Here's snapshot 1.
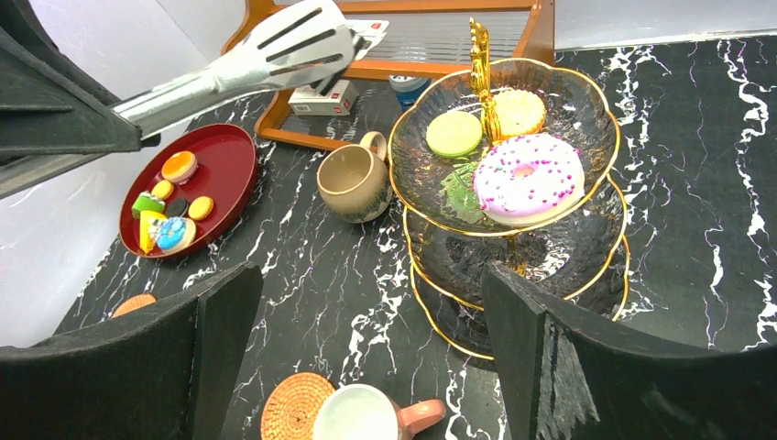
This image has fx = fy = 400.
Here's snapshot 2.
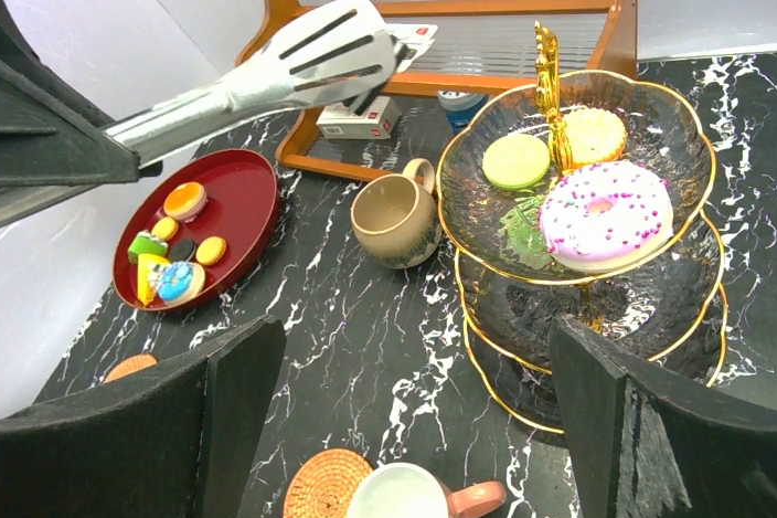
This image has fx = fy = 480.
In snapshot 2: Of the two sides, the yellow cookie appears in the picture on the left.
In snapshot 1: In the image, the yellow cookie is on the left.
